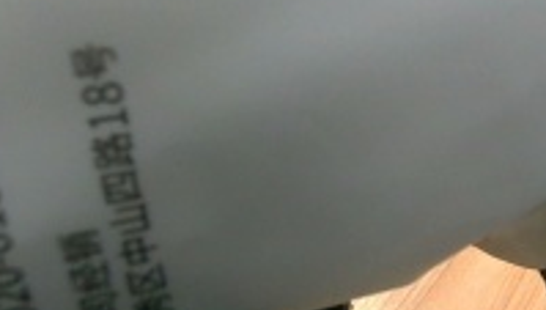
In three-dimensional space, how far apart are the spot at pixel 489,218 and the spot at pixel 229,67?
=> 3 centimeters.
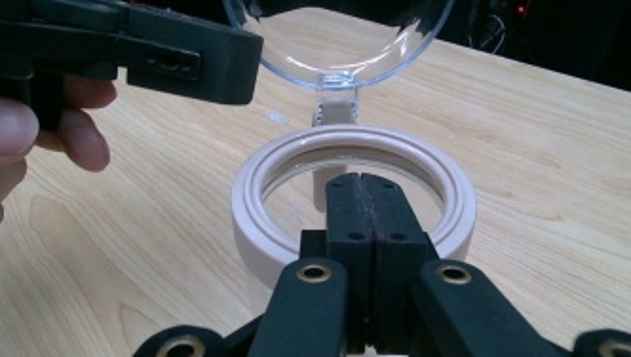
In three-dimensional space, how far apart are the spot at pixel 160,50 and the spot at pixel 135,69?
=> 1 centimeter.
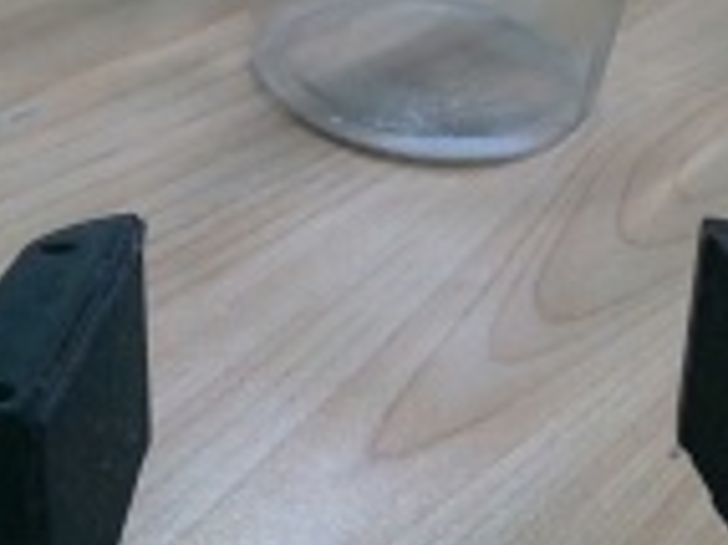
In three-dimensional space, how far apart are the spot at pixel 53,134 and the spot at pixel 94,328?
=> 15 centimeters.
